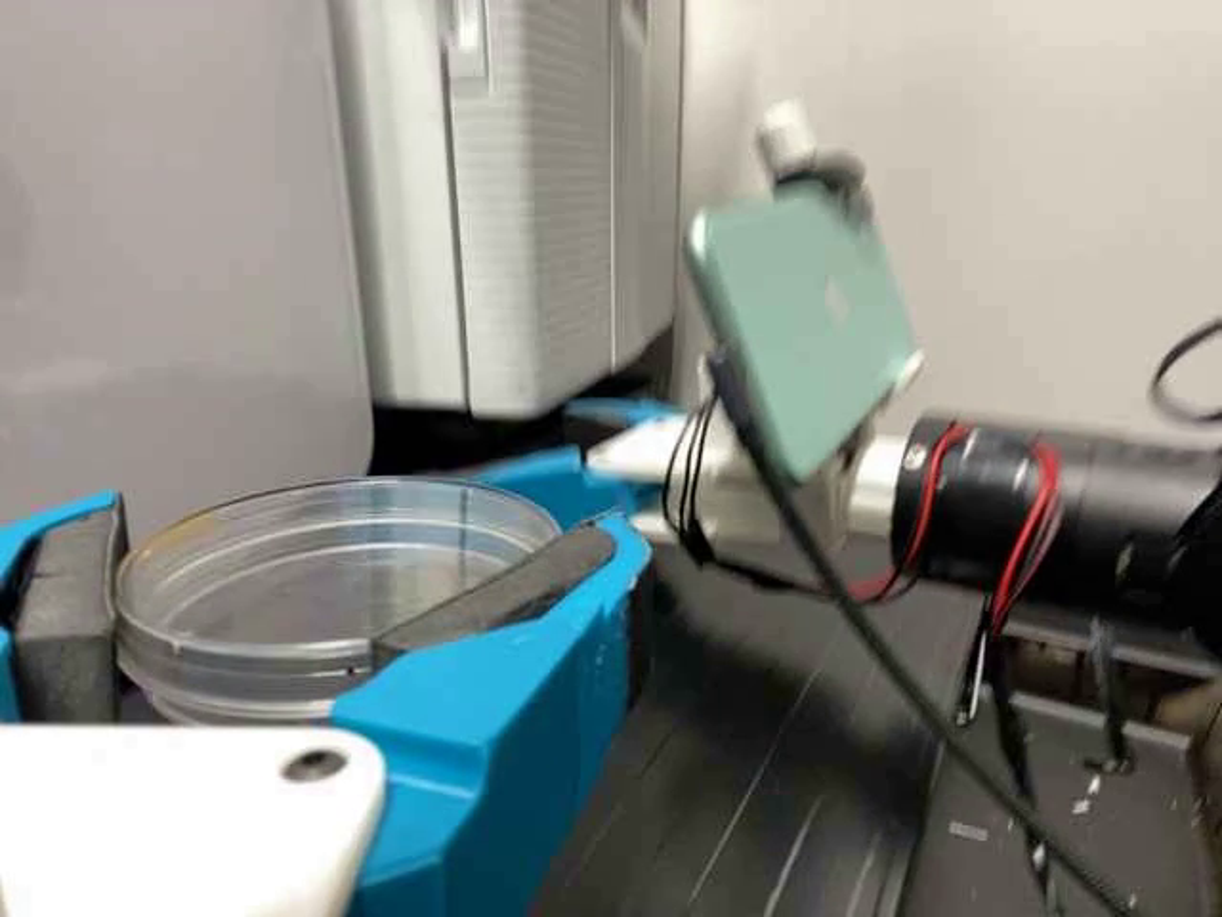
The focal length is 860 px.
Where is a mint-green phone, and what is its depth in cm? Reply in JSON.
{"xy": [795, 285], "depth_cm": 25.2}
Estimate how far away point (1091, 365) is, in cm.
68.0
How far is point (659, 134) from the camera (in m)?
0.664
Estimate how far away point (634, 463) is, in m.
0.325
